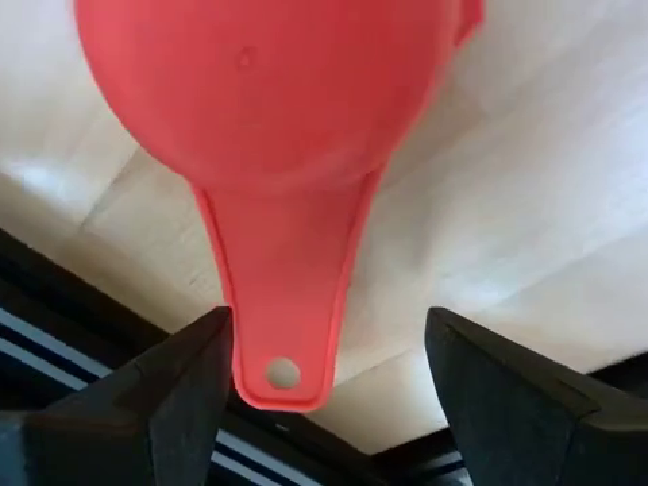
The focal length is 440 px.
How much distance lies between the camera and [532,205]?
0.10 meters

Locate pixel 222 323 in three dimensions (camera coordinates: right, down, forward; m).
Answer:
(-0.022, 0.018, 0.094)

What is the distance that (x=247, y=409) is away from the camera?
0.14m

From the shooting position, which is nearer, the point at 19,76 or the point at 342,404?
the point at 19,76

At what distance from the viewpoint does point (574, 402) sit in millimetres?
64

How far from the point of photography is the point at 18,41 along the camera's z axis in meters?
0.08

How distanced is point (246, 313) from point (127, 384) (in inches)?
2.15

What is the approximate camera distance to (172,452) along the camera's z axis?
6.6 centimetres

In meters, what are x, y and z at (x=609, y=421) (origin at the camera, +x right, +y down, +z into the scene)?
(0.037, 0.023, 0.059)

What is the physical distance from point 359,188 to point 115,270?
0.07 m

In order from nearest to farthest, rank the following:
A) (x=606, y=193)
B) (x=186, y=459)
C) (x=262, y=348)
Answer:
(x=186, y=459) → (x=606, y=193) → (x=262, y=348)

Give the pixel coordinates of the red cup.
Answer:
[263,81]

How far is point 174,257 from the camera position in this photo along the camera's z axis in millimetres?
117

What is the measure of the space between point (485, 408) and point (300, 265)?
5.1 centimetres

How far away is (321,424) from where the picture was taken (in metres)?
0.17

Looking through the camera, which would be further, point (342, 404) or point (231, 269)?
point (342, 404)

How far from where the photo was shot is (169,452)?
0.06m

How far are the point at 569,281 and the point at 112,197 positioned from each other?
0.12 meters
